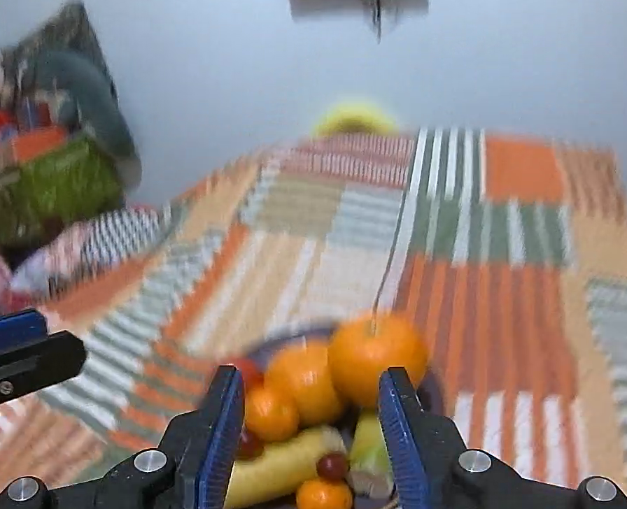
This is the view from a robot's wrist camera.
1. Which of pixel <99, 175> and pixel <327, 47> is at the greater distance from the camera? Tell me briefly.
Farther: pixel <99, 175>
2. Camera-wise, pixel <208, 28> or the grape located at <333, 466>, which is closer? Tell me briefly.
The grape located at <333, 466>, it seems.
3. Quick one: pixel <579, 84> nearer the lens than pixel <273, 468>? Yes or no?
no
